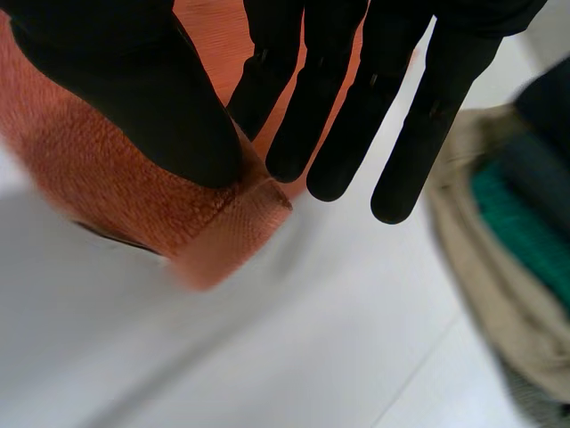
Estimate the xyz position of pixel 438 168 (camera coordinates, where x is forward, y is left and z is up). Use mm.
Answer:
(285, -128, 34)

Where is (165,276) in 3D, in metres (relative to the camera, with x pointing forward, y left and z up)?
(0.187, 0.062, -0.035)

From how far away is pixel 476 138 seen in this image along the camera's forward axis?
269 mm

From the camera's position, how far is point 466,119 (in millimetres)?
268

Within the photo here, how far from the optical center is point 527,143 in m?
0.24

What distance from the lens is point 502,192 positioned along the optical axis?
26.3 centimetres

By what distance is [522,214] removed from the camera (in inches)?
10.19

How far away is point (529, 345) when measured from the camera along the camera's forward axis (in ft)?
0.90

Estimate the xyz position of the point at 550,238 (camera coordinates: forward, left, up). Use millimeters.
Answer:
(251, -194, -20)

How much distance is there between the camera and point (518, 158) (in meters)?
0.24

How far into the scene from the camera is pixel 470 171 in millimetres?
271

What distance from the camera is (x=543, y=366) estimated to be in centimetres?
27.5
